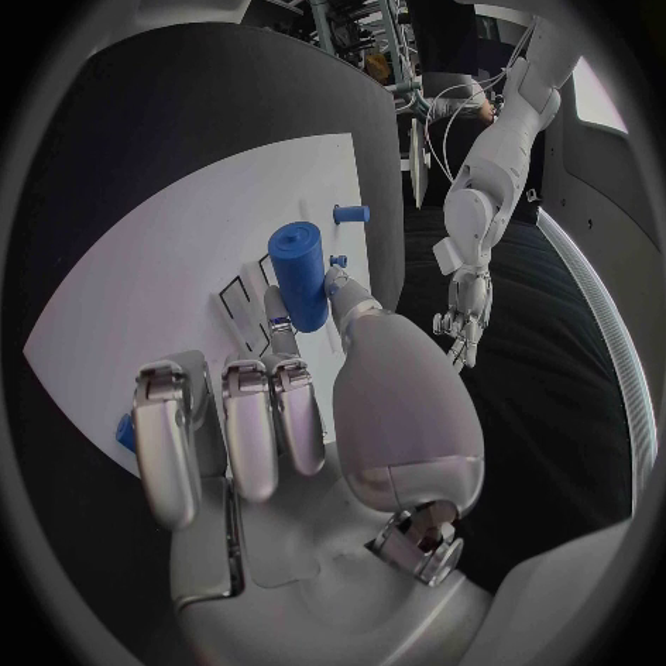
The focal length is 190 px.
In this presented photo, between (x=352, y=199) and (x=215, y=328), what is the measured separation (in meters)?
0.247

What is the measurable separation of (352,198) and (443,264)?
0.557ft

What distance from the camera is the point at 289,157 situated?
0.508 feet

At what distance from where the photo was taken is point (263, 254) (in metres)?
0.151

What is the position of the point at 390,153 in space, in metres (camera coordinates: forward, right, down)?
(0.430, 0.162, -0.406)

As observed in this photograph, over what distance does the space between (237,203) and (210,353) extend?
0.093 metres

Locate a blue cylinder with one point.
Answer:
(298, 275)

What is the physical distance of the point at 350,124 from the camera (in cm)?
24.1

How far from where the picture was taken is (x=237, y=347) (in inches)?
5.61

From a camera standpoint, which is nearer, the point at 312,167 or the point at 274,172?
the point at 274,172

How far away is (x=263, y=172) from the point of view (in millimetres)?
134

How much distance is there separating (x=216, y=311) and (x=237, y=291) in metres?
0.020

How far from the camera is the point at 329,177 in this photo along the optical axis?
0.692ft

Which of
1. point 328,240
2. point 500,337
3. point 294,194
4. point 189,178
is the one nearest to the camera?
point 189,178

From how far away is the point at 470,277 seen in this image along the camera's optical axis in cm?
29.8

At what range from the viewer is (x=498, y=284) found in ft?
4.038

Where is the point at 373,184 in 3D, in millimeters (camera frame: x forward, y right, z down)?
(346, 84, -250)
